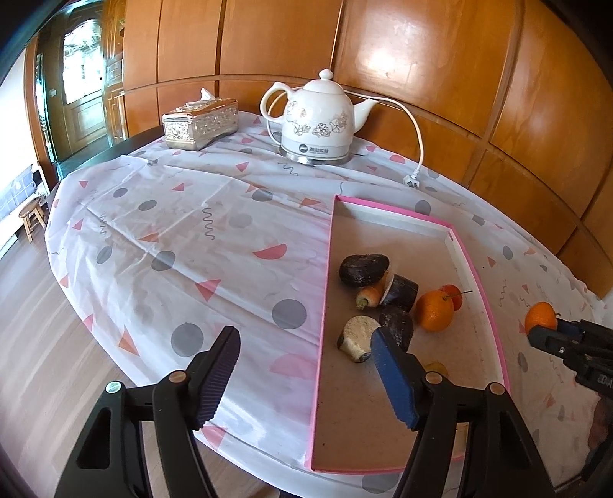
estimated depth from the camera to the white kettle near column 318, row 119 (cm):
36.6
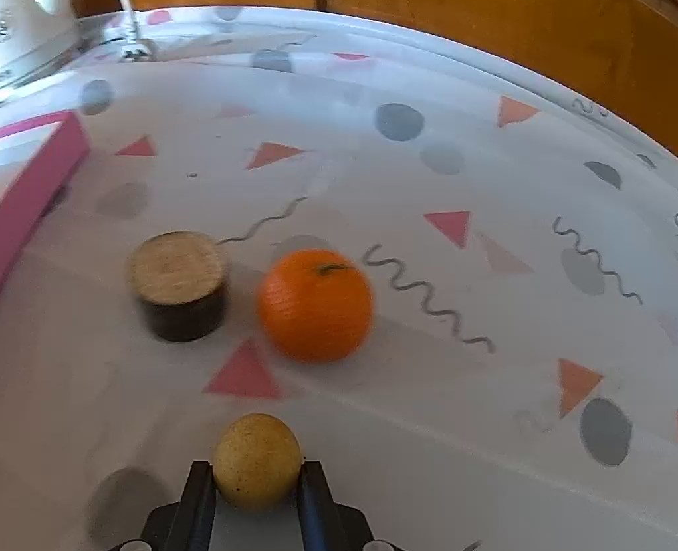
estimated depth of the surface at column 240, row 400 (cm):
13.2
